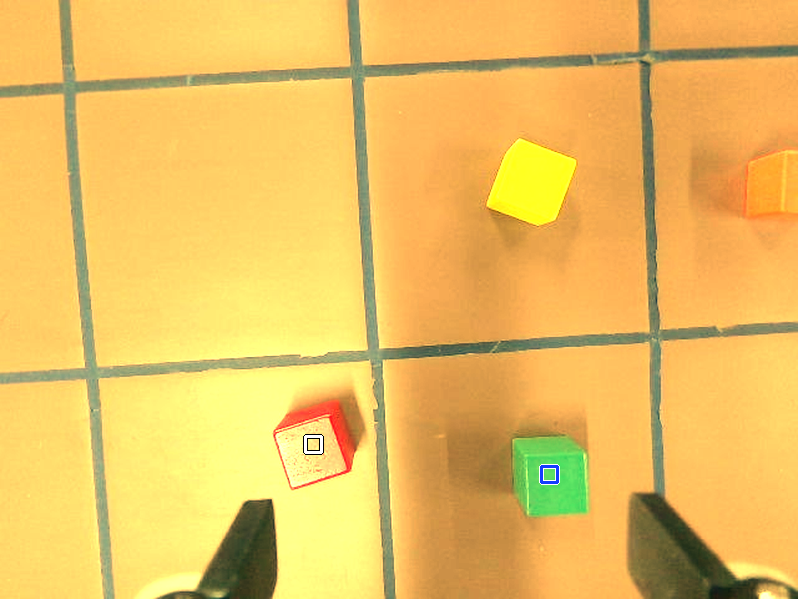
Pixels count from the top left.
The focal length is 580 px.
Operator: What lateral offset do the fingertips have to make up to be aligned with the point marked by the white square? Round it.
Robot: left 8cm
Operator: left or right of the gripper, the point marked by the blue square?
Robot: right
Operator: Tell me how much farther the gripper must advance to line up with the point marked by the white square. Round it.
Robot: 27cm
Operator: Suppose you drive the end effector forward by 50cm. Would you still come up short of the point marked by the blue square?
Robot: no
